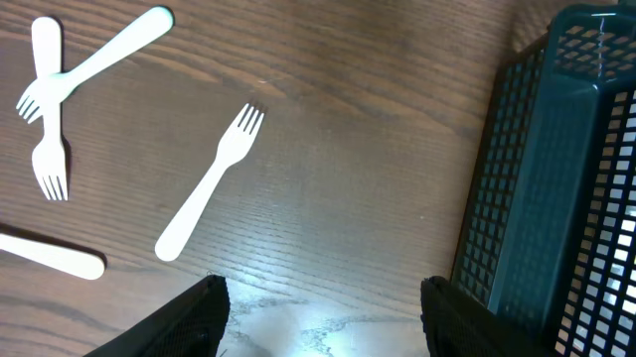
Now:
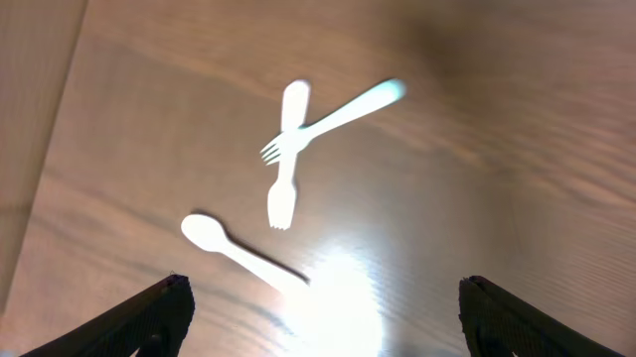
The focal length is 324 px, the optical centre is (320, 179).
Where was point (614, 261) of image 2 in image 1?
[412, 171]
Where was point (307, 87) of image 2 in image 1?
[57, 25]
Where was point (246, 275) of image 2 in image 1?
[26, 266]
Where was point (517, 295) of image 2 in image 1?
[332, 224]
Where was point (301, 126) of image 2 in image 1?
[59, 71]
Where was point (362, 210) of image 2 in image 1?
[153, 162]
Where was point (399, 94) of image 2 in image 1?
[173, 22]
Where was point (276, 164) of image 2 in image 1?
[40, 120]
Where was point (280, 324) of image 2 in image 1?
[81, 316]
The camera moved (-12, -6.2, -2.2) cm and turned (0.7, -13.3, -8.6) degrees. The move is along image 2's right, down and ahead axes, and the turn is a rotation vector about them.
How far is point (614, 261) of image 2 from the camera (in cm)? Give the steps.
Same point in image 1: (412, 171)
Lens distortion: small
Without the rotation = (412, 171) rotated by (-0.7, 13.3, 8.6) degrees = (500, 196)
Disparity in x = 500 − 614 = -114 px
Pixels from centre = 500 − 320 = 180 px
Depth = (focal length × move right − pixels from centre × move ahead) / disparity = (324 × (-12) − 180 × (-2.2)) / (-114) = (-3888 − (-396)) / (-114) = -3492 / (-114) = 30.6 cm
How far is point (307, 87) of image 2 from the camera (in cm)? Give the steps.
Same point in image 1: (57, 25)
Lens distortion: small
Without the rotation = (57, 25) rotated by (-0.7, 13.3, 8.6) degrees = (185, 22)
Disparity in x = 185 − 307 = -122 px
Pixels from centre = 185 − 320 = -135 px
Depth = (focal length × move right − pixels from centre × move ahead) / disparity = (324 × (-12) − (-135) × (-2.2)) / (-122) = (-3888 − 297) / (-122) = -4185 / (-122) = 34.3 cm
